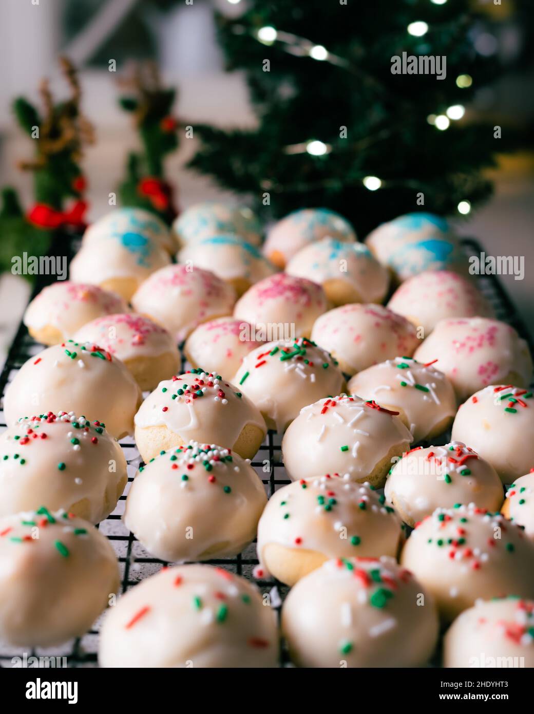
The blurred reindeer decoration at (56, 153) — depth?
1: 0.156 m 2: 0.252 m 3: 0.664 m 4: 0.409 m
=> 3
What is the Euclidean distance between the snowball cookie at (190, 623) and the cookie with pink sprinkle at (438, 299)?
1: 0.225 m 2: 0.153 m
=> 1
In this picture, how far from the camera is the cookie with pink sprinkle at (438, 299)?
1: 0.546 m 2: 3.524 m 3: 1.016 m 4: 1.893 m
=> 1
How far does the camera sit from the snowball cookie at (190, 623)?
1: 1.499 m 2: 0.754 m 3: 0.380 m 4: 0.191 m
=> 3
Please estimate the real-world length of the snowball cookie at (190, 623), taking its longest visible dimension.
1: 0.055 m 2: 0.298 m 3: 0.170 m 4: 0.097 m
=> 1
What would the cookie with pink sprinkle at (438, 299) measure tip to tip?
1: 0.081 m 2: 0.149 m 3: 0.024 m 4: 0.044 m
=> 4
